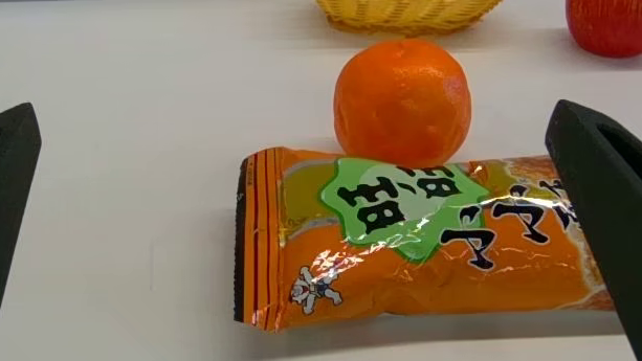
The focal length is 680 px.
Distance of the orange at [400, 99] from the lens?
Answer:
353 millimetres from the camera.
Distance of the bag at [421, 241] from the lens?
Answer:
289 millimetres from the camera.
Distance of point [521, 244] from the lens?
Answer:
292 millimetres from the camera.
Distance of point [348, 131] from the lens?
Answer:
374 millimetres from the camera.
